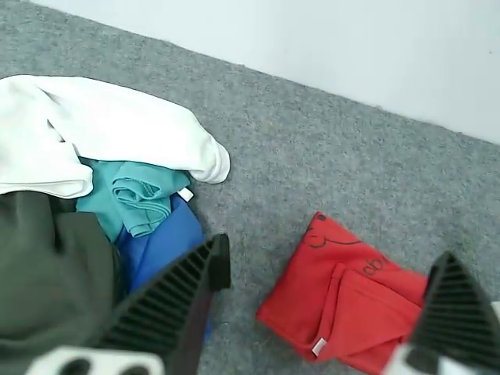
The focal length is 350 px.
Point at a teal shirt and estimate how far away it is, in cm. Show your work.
Location: (130, 194)
Endpoints: (80, 198), (170, 206)
Size in pixels = √((170 − 80)² + (206 − 198)²) = 90 px
Actual size ≈ 7.5 cm
Distance from the camera = focal length × actual size / size in pixels = 350 × 7.5 / 90 = 29.2 cm
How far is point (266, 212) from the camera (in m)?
0.398
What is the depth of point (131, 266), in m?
0.289
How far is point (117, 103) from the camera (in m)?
0.328
